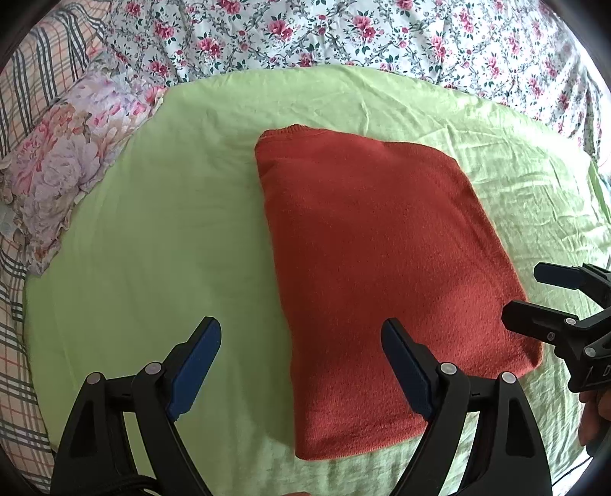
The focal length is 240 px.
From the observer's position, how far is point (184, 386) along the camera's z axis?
6.7 cm

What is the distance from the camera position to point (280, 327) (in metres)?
0.190

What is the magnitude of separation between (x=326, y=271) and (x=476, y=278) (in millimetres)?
134

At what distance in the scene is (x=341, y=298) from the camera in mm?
158

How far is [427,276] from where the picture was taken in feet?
0.540

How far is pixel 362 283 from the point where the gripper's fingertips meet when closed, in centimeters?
5.6

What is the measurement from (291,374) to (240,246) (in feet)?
0.428

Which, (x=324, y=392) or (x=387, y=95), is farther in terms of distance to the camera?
(x=387, y=95)

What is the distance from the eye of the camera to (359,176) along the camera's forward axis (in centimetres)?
21.3

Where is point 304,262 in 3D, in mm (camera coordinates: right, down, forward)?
(2, 4, 170)

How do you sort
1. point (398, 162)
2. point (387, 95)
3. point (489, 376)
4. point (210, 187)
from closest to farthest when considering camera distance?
point (489, 376) → point (398, 162) → point (210, 187) → point (387, 95)

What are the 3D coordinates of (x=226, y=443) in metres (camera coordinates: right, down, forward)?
(-0.062, 0.155, 0.144)

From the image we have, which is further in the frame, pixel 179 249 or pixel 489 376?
pixel 179 249

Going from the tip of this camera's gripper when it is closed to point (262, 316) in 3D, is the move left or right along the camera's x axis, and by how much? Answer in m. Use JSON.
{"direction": "left", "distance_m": 0.033}

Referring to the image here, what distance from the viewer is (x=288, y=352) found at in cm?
18.0

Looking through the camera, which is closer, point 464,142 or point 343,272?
point 343,272

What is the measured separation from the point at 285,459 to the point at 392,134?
1.266 feet

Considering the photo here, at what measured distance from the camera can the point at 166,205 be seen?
25.7 centimetres

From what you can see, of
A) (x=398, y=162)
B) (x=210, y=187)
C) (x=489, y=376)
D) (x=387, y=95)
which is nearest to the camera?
(x=489, y=376)

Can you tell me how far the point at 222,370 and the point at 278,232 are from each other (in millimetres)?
124

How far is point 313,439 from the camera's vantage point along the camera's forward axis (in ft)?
0.430

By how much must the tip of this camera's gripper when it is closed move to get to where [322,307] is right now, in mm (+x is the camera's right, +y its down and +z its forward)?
(14, -1, 26)

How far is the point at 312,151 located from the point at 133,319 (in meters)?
0.259

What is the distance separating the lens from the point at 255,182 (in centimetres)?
26.1

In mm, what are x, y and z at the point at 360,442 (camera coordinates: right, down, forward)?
(42, 132, 127)

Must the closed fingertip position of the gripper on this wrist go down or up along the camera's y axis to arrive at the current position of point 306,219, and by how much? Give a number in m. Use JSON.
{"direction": "up", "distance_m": 0.065}

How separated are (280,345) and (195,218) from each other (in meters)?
0.167
